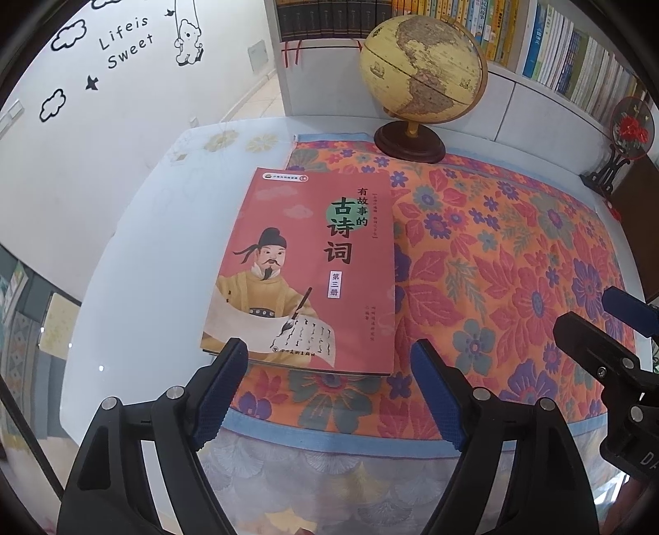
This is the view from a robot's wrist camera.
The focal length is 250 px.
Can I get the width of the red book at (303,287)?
16.5 centimetres
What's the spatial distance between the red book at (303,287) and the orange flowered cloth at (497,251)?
27.2 centimetres
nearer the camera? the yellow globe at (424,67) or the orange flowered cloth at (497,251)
the yellow globe
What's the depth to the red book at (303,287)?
22.6 centimetres
